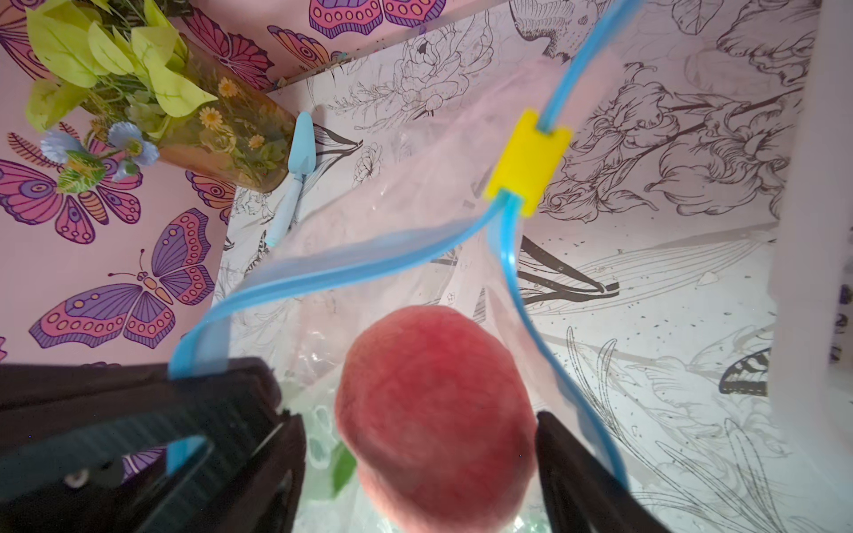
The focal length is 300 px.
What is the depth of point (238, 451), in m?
0.071
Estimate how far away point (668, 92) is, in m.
0.230
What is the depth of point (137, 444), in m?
0.060
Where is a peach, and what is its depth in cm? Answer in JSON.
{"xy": [433, 415], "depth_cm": 8.4}
